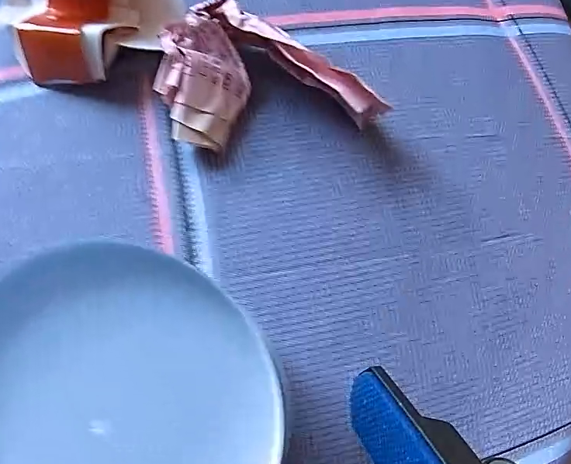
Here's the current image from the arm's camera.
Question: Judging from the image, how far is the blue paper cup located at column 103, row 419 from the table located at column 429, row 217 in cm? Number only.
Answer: 11.6

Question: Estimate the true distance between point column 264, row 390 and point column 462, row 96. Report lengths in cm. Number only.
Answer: 13.9

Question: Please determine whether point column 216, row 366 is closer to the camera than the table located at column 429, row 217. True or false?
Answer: true

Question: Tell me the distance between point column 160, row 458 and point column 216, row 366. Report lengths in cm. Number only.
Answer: 2.1

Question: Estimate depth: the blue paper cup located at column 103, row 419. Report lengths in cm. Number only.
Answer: 8.0

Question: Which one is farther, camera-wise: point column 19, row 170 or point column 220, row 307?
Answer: point column 19, row 170

